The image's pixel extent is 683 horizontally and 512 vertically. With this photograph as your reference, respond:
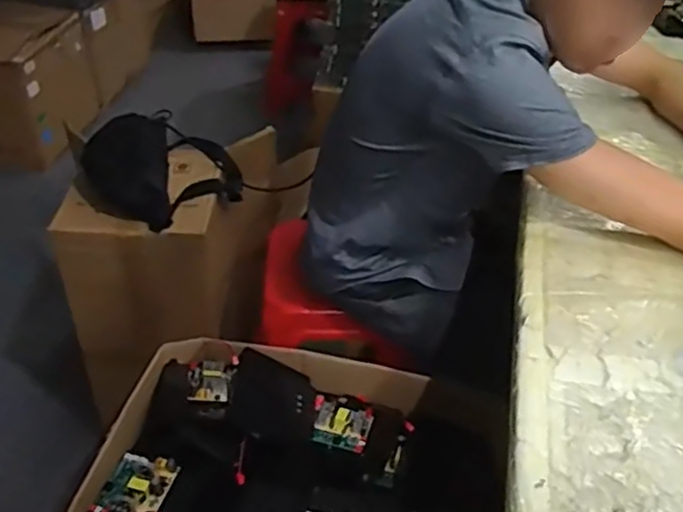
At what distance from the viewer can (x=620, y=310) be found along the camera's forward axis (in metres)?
0.74

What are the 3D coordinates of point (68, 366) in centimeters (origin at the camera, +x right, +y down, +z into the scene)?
(-67.3, 27.3, 167.4)

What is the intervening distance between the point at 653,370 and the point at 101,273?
87.0cm

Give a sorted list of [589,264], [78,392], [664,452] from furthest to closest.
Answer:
[78,392], [589,264], [664,452]

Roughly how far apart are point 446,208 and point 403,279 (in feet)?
0.43

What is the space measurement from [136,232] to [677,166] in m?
0.83

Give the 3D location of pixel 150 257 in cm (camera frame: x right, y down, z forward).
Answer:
(-31.9, 0.2, 113.5)

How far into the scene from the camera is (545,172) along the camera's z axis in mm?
811

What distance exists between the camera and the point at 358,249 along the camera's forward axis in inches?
41.19

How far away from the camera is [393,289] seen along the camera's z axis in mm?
1099

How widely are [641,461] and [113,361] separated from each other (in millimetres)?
938

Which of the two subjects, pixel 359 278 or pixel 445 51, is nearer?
pixel 445 51

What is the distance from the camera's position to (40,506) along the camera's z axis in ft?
4.33

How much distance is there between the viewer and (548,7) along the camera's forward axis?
2.620 ft

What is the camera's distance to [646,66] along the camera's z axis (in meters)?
1.02

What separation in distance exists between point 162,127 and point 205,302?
0.33m

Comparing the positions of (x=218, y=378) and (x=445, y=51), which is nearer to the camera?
(x=445, y=51)

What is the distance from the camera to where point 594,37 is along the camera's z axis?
30.83 inches

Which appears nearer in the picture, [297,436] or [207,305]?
[297,436]

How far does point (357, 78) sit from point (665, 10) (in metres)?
0.73

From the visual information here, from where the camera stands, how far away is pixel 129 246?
43.98 inches

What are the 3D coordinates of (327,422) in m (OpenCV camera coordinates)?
(-0.022, 0.266, 1.081)

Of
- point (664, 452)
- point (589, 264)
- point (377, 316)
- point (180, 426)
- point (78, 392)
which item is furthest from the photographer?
point (78, 392)
